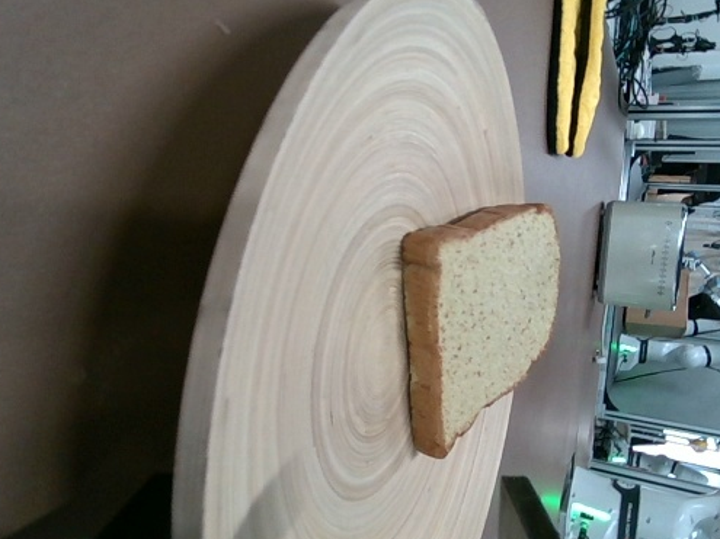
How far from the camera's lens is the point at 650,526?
114.1 cm

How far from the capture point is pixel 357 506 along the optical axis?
221 millimetres

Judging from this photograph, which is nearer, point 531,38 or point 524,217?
point 524,217

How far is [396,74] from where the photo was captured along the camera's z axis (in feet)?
0.615

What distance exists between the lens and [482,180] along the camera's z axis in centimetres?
30.3

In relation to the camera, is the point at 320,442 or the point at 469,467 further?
the point at 469,467

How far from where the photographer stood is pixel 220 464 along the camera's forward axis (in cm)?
11.4

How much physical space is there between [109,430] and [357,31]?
117 mm

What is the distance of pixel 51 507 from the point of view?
0.128 m

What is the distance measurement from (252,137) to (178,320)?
6.1cm

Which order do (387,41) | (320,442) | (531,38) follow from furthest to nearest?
(531,38) → (320,442) → (387,41)

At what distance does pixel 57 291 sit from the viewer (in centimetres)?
12.4

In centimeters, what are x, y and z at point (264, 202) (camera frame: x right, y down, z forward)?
(-1.9, -1.3, 11.3)

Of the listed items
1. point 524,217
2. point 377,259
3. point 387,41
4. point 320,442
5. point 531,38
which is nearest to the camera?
point 387,41

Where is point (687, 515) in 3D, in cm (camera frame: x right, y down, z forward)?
(68.0, 51.1, 113.4)

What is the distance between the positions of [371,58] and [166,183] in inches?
2.67

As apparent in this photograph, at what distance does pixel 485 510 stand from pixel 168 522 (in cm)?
24.3

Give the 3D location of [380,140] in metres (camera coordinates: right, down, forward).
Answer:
(0.007, -0.045, 0.199)

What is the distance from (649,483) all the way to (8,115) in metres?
1.385

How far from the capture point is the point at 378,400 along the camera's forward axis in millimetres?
238

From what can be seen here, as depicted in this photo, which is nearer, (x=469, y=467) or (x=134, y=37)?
(x=134, y=37)

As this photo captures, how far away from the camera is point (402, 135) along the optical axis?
21.6 centimetres

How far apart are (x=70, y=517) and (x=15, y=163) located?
81 mm
